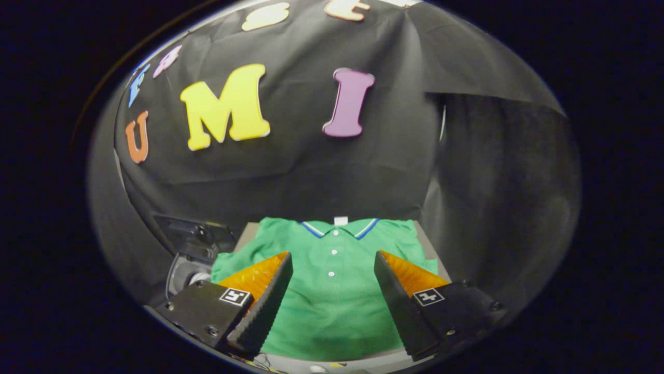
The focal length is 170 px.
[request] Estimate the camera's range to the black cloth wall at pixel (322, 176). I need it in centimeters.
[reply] About 64.3 cm.
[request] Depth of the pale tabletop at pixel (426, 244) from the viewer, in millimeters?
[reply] Looks like 244 mm.
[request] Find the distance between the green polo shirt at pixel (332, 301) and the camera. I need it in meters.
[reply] The camera is 0.157 m from the green polo shirt at pixel (332, 301).
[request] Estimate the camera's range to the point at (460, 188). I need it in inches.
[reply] The depth is 18.1 in.
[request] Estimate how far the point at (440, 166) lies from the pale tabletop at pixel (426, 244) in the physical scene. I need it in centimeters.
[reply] My estimate is 43.7 cm.
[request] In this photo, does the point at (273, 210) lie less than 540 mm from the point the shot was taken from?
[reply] Nope
